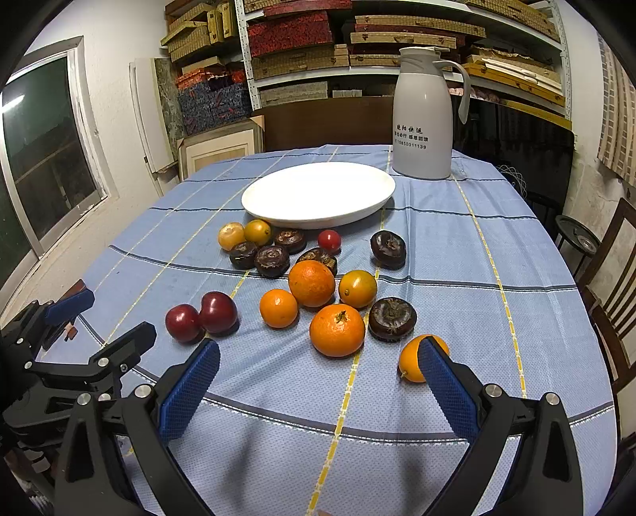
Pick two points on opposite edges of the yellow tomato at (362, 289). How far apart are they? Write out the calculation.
Real size ~ 3.4 cm
Edge pixels: (340, 281), (375, 295)
Size in the image = sqrt((375 - 340)**2 + (295 - 281)**2) = 38 px
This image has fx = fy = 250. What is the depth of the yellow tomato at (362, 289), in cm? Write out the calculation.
Depth = focal length * real size / size in the image = 250 * 3.4 / 38 = 22.4 cm
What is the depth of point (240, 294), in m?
0.269
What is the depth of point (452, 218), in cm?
33.8
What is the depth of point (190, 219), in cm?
44.1
